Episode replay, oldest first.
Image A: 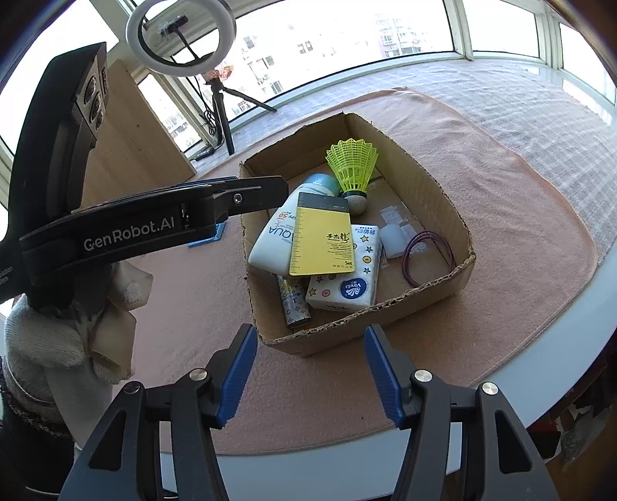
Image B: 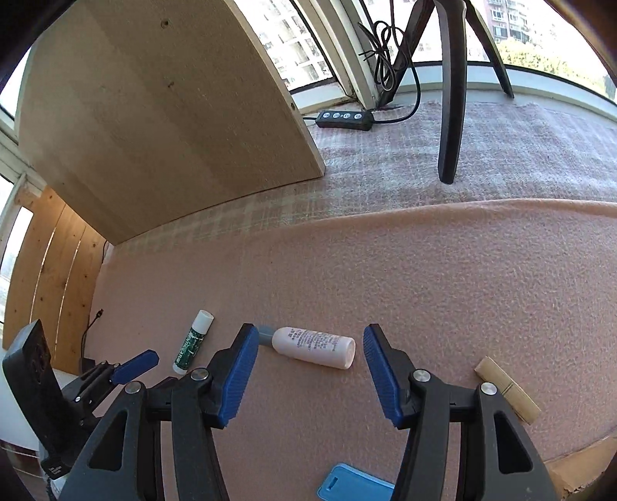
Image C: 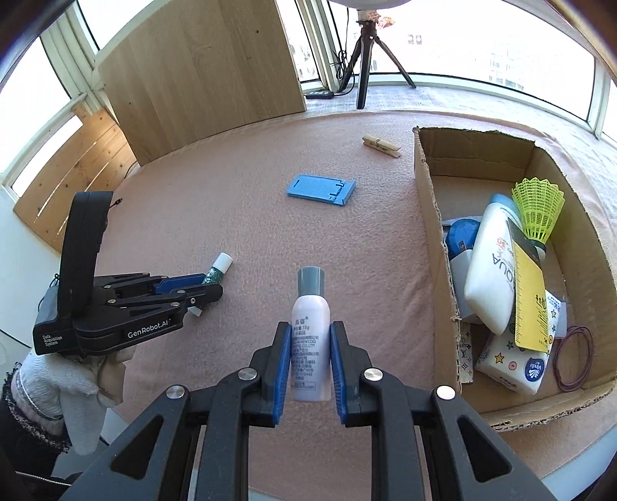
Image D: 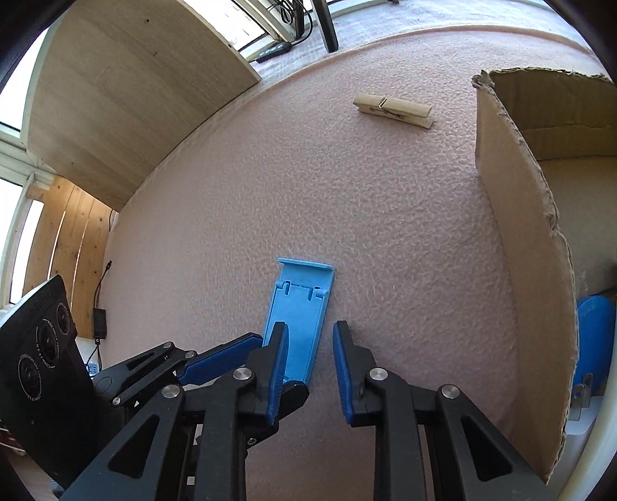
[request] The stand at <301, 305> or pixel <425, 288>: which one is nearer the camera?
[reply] Pixel <425, 288> is closest.
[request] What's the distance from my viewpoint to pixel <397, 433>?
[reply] Its depth is about 2.0 inches.
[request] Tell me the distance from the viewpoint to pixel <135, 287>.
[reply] 11.8 inches, roughly.
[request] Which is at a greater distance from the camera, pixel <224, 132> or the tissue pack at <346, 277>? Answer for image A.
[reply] It would be pixel <224, 132>.
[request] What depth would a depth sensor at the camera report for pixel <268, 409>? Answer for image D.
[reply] Estimated at 2.6 inches.
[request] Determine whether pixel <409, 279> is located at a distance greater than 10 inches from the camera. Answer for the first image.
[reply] Nope
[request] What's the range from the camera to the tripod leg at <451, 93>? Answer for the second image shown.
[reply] 4.5 inches, roughly.
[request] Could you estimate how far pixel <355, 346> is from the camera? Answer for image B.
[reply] Close to 5.9 inches.
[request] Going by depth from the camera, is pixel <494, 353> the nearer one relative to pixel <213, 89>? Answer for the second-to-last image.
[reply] Yep
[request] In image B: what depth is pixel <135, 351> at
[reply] Somewhere near 10.2 inches.
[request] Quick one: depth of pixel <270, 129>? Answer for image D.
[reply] Maybe 7.9 inches.
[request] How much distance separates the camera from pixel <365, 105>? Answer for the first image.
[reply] Somewhere near 15.6 inches.
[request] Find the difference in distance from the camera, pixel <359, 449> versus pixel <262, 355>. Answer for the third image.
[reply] Around 1.3 inches deeper.
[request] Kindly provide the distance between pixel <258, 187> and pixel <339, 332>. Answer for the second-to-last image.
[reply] Roughly 9.9 inches in a straight line.
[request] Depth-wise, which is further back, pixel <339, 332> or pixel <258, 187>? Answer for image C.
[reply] Pixel <258, 187> is the farther one.
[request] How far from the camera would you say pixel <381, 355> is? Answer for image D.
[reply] It's 4.4 inches away.
